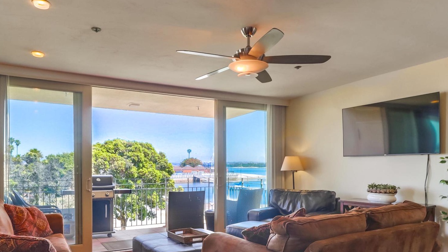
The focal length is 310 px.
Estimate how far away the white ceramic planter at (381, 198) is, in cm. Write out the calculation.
Edge pixels: (366, 197), (396, 199)
Real span ≈ 36.5 cm
Span in the image = √((396 − 366)² + (199 − 197)²) = 30 px
Distance from the camera = focal length × real span / span in the image = 310 × 36.5 / 30 = 377.2 cm
